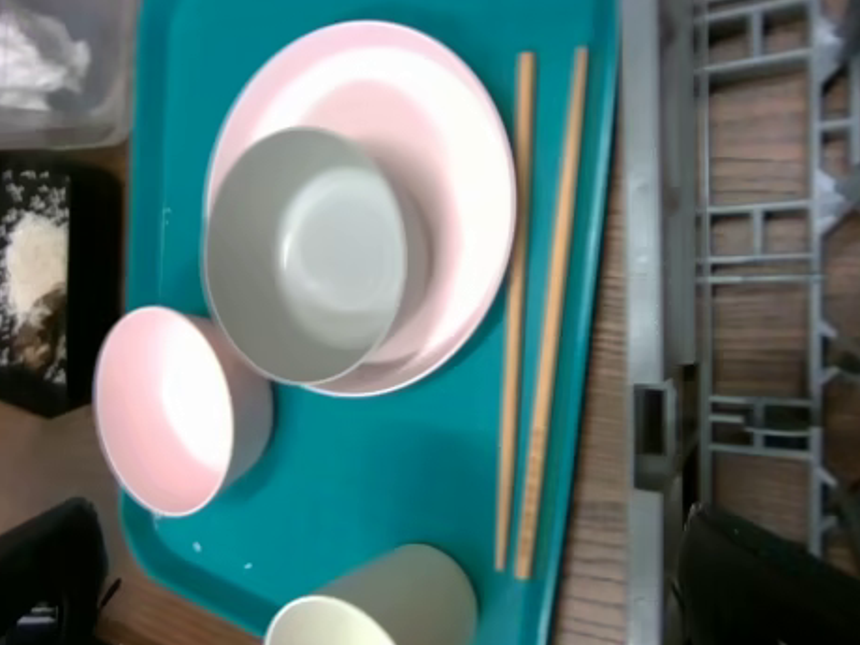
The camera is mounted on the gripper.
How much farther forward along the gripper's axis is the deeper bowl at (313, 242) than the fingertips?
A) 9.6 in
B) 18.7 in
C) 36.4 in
A
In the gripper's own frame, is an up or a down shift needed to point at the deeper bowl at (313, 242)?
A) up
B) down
B
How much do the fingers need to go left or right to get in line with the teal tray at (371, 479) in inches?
left by 0.4 in
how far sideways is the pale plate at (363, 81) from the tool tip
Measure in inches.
left by 0.6 in
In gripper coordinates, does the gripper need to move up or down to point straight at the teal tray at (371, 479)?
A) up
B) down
B
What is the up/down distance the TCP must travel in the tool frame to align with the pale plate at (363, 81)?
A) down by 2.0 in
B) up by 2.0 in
B
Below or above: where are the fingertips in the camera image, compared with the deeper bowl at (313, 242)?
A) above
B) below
B
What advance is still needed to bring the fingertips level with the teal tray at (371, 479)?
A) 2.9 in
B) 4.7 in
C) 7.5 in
C
